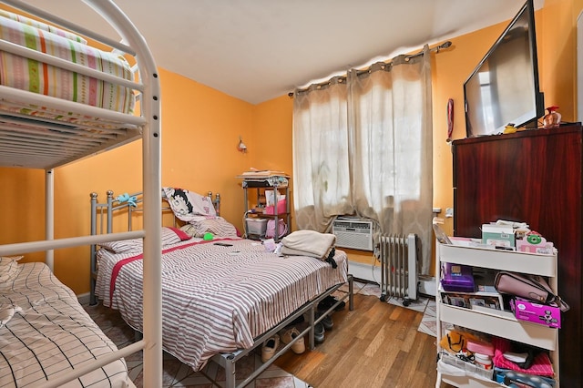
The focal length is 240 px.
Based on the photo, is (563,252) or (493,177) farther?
(493,177)

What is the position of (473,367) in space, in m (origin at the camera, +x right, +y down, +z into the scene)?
(0.92, 0.88, 1.22)

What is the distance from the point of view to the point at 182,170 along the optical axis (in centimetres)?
316

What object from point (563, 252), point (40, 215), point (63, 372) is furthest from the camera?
point (40, 215)

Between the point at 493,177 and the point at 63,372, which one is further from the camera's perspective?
the point at 493,177

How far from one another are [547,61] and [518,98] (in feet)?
3.16

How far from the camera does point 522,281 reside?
3.71 ft

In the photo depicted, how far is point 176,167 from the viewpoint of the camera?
3.09m

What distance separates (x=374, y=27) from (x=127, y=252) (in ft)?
10.0

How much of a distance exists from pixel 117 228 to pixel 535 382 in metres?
3.39

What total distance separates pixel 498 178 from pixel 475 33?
1.85 metres

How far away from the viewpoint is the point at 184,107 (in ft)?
10.4

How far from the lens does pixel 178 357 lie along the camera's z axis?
125 cm

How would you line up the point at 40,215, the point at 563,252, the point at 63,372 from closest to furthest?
the point at 63,372 < the point at 563,252 < the point at 40,215

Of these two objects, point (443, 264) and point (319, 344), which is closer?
point (443, 264)

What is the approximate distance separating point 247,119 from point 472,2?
3.07 meters

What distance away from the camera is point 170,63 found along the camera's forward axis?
2848 millimetres

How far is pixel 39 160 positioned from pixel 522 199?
2769 millimetres

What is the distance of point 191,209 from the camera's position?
10.1 ft

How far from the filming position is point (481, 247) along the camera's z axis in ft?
4.02

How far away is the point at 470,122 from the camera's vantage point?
2057 mm

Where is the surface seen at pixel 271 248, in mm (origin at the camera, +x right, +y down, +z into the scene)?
(-188, 520, 2305)

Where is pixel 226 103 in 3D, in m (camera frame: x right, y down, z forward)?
(-1.01, -1.40, 3.71)
